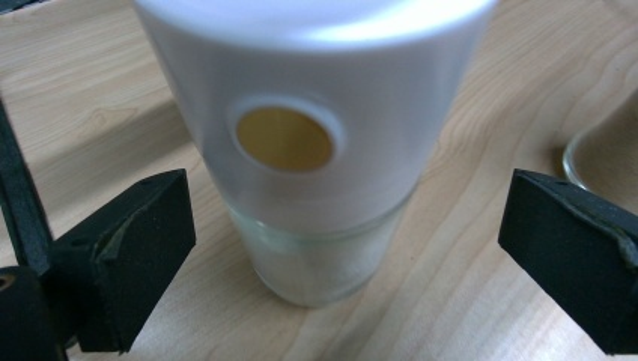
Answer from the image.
1. Would the spot at pixel <498, 158> be farther from the viewpoint than the spot at pixel <473, 318>?
yes
2. So how far away from us is the spot at pixel <446, 298> in this picture?
~0.104 meters
3. What depth would a depth sensor at the camera report for the spot at pixel <488, 149>?
~0.139 meters
4. So how far is the spot at pixel <488, 149> from the spot at pixel <498, 158>?
~0.006 meters
5. Is the spot at pixel <572, 30> nearer the camera than the spot at pixel <413, 297>, or is it the reverse?
the spot at pixel <413, 297>
6. The spot at pixel <458, 136> is how far from the camera?
~0.144 meters
